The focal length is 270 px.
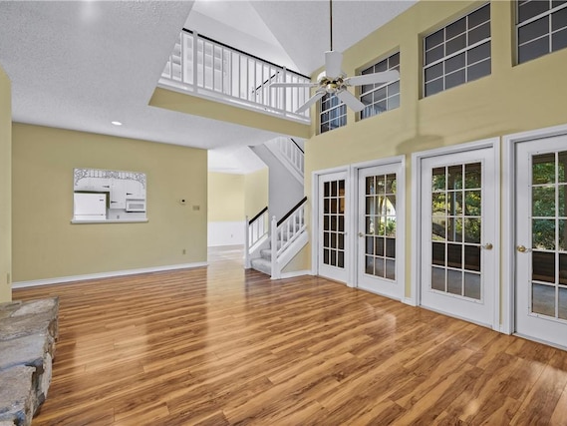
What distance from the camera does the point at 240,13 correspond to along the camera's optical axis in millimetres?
5367

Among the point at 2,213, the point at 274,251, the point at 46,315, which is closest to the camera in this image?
the point at 46,315

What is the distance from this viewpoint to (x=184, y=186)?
230 inches

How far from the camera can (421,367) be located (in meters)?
2.24

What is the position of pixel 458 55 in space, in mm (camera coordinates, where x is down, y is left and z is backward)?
(-1919, -2127, -3450)

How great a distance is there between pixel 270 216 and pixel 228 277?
231 centimetres

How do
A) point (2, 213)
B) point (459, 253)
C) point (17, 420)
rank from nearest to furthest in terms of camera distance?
point (17, 420) < point (2, 213) < point (459, 253)

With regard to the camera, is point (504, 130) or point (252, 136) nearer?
point (504, 130)

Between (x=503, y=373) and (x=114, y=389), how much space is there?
2888 millimetres

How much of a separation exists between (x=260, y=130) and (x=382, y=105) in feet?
6.50

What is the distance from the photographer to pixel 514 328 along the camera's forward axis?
2886 millimetres

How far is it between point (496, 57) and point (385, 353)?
3.24 meters

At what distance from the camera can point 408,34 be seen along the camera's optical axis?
3.81 metres

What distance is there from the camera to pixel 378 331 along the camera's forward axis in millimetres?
2870

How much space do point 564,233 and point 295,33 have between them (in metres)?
4.77

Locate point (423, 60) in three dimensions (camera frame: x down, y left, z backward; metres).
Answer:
(-2.03, -1.85, -3.75)

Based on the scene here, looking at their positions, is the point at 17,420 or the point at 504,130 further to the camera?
the point at 504,130

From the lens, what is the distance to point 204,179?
6.07m

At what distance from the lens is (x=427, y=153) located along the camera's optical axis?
11.6 ft

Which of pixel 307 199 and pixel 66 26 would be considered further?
pixel 307 199

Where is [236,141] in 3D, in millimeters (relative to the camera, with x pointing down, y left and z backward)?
(-1431, 945, -5434)

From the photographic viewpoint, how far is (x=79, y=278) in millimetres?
4708

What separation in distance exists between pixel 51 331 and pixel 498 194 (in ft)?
14.1
